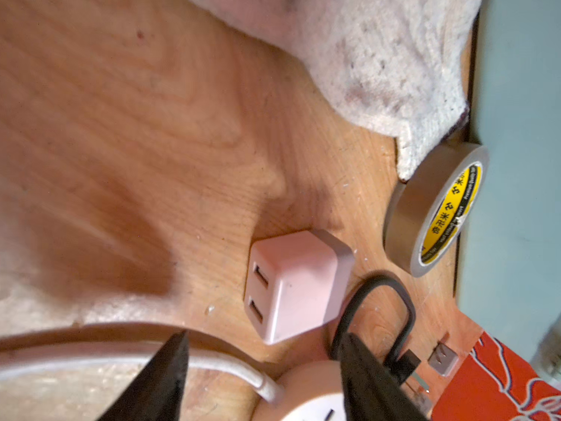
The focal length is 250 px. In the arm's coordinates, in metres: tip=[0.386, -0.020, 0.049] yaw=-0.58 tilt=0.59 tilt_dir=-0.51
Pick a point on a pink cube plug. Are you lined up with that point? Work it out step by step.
Pink cube plug: at (298, 284)
Where the gripper would land: (223, 292)
Offset right in the image ≈ 0.024 m
Offset up in the image ≈ 0.012 m
Image right, in the arm's axes = (cos(yaw), sin(yaw)) = (cos(-0.58), sin(-0.58)) = (0.836, -0.548)
Image up, in the arm's axes = (-sin(yaw), cos(yaw)) = (0.548, 0.836)
Move = offset right * image right + offset up * image up = 0.024 * (0.836, -0.548) + 0.012 * (0.548, 0.836) = (0.027, -0.003) m
Goal = tip + move = (0.386, -0.020) + (0.027, -0.003) = (0.413, -0.023) m
Distance to move = sqrt(0.027^2 + (-0.003)^2) = 0.027 m
Lined up (within 0.02 m)? 0.027 >= 0.02, so no
